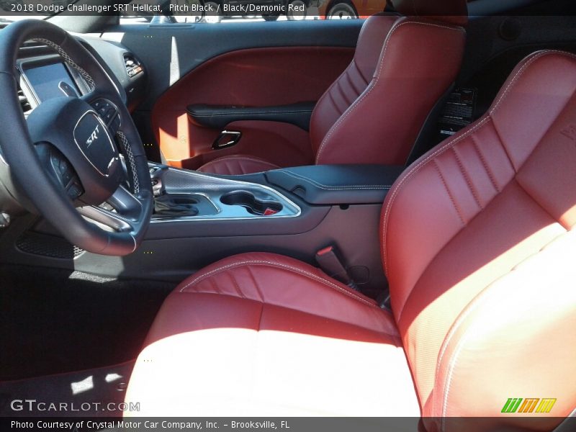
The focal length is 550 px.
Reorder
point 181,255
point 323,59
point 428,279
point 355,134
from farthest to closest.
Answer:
point 323,59
point 355,134
point 181,255
point 428,279

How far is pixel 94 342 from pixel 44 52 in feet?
2.44

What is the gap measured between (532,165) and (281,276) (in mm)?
576

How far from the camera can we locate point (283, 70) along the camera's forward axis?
2324mm

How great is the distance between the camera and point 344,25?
2232 millimetres

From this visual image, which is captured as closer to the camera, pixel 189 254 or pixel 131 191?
pixel 131 191

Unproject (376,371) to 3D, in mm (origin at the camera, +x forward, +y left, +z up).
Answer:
(1028, -167, -293)

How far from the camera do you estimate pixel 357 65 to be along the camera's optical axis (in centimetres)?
185

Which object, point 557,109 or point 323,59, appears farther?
point 323,59

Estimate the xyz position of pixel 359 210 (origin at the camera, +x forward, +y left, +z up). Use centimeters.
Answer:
(138, -18, 1)

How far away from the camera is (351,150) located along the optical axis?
1.70 m

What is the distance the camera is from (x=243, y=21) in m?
2.31

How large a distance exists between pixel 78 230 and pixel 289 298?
0.50 m

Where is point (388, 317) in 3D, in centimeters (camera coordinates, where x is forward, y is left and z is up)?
(124, -23, -23)

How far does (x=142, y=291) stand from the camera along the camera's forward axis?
4.68 ft

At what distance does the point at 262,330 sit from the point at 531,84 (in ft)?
2.37

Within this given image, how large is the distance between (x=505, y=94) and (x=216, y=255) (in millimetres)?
765

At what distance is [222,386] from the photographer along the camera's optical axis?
3.14 feet

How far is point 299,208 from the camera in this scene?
141 cm

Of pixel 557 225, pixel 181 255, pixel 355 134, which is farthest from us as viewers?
pixel 355 134

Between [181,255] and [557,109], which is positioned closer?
[557,109]

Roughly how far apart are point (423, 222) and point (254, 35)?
4.77 feet

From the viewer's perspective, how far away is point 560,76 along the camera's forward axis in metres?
1.03
